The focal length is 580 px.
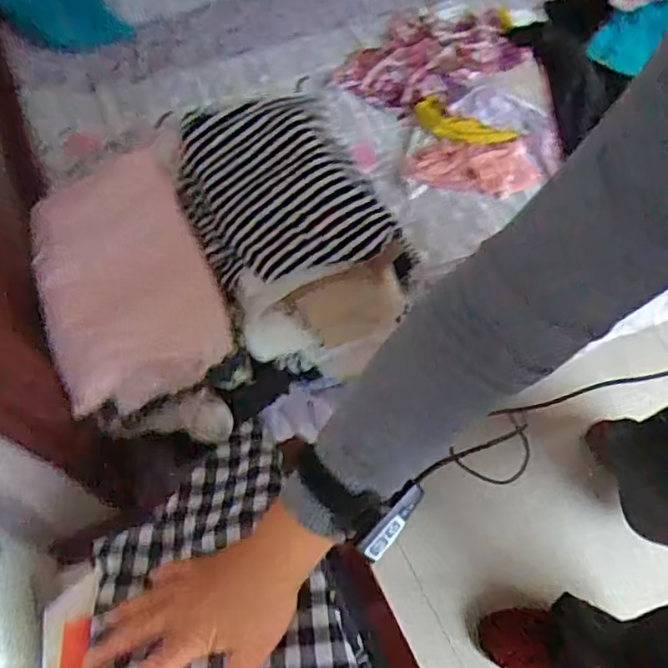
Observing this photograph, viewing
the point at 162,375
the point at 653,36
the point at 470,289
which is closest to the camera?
the point at 470,289

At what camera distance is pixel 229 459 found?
1.849ft

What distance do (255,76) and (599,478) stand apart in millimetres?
1205

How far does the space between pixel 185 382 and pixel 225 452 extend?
0.135 meters

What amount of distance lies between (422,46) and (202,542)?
109.4 cm

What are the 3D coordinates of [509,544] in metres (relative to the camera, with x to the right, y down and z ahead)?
(0.358, 0.430, 1.189)

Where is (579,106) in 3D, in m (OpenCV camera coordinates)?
(0.513, -0.476, 1.221)

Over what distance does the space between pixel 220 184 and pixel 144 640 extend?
20.24 inches

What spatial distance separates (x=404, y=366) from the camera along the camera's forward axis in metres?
0.378

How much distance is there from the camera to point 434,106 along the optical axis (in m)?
1.102

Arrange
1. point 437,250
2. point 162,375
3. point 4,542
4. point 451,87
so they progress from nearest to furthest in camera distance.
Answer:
point 4,542, point 162,375, point 437,250, point 451,87

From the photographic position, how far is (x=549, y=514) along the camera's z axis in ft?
3.918

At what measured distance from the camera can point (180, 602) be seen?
439 mm

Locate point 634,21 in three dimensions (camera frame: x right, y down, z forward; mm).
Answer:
(612, -638, 1190)

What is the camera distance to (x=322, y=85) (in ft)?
4.097

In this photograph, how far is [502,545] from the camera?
3.901 ft

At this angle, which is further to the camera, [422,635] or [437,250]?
[422,635]

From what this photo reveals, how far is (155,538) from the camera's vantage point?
50.8 cm

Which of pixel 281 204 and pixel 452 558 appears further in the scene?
pixel 452 558

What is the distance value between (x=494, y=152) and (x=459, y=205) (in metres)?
0.121

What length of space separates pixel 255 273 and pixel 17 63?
845 millimetres

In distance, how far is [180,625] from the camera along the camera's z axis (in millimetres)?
428

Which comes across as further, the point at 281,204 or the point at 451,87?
the point at 451,87
